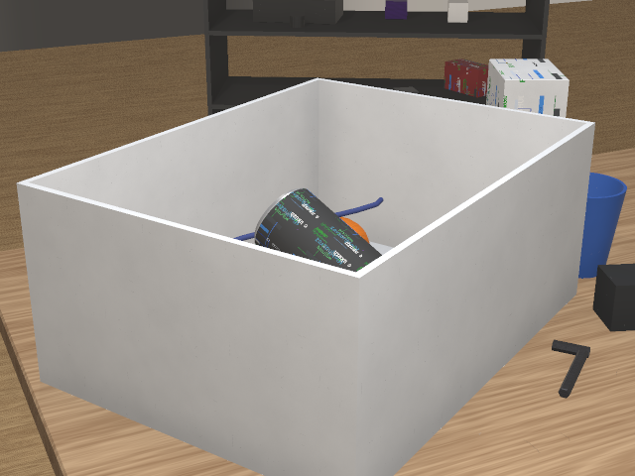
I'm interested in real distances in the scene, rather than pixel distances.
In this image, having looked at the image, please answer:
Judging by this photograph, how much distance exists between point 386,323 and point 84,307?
24.5cm

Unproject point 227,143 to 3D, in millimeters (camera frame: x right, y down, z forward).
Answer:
(-84, -89, 943)

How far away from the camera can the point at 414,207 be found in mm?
1033

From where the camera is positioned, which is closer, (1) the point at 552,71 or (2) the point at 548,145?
(2) the point at 548,145

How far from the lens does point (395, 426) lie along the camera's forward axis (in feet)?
2.243

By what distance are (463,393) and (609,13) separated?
5828mm

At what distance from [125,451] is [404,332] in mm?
224

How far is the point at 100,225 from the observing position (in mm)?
711

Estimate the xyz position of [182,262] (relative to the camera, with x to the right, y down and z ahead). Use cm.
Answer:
(-9.1, 1.6, 67.6)

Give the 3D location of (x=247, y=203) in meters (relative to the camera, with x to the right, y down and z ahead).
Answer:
(-0.069, -0.034, 0.991)

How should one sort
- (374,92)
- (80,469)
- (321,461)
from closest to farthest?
(321,461) → (80,469) → (374,92)

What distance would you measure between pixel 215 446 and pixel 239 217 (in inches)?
12.43

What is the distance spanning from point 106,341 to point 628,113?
3639 millimetres

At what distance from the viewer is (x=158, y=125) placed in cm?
389.1

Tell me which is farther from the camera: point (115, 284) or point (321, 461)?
point (115, 284)

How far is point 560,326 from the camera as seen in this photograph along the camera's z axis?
90.4 cm

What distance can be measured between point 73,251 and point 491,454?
33.6cm

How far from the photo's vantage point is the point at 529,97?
1.021 metres

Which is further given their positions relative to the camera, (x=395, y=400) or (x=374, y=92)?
(x=374, y=92)

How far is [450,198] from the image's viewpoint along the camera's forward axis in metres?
1.005

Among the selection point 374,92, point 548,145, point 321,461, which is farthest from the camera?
point 374,92

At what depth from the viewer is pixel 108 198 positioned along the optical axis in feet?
2.712

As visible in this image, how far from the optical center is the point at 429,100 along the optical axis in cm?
98.3
